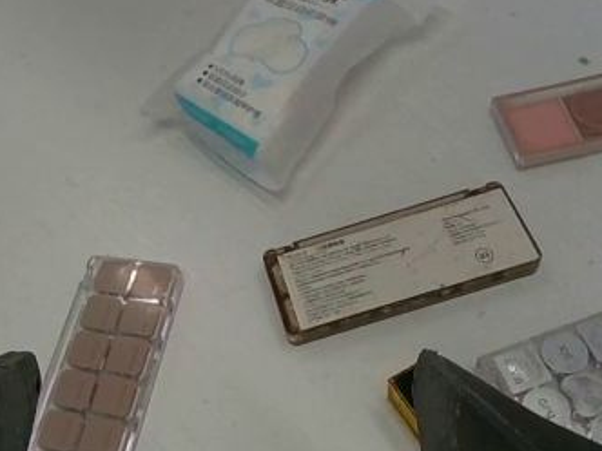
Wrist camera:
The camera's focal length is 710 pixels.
Say whether the spot at pixel (548, 444) sits closer to the lens than the strip at (104, 377) does. Format: JSON
=> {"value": true}
Estimate the camera's range to the spot at pixel (216, 403). I need it in cm. A rough figure will do. Format: JSON
=> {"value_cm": 33}
Taking depth into account, what's the distance between the spot at pixel (220, 230) and the strip at (104, 377) (cm)? A rough figure will do. Format: JSON
=> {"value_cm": 10}
Would you say the spot at pixel (220, 230) sits under 63cm away from the camera? Format: JSON
=> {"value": true}
Could you estimate how far the spot at pixel (523, 337) is from the camera (cm)? A rough figure will do. Format: JSON
=> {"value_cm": 34}
Depth comparison between the spot at pixel (388, 341) and the spot at pixel (198, 98): which is farther? Format: JSON
=> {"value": "spot at pixel (198, 98)"}
If I'm looking through this camera, how far away is the spot at pixel (541, 278) (cm)? A rough figure will do. Format: JSON
=> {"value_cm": 36}
